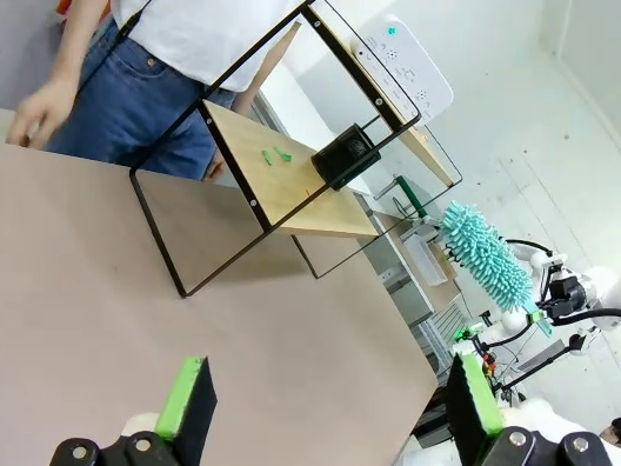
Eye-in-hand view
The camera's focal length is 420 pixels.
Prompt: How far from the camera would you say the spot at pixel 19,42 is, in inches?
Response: 74.3

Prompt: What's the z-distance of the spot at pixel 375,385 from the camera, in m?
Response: 0.824

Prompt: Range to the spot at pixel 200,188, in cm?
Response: 75.7

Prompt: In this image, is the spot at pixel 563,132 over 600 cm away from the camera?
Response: No.

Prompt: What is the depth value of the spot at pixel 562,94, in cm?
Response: 289.2

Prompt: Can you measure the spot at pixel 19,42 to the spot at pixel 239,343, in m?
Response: 2.424

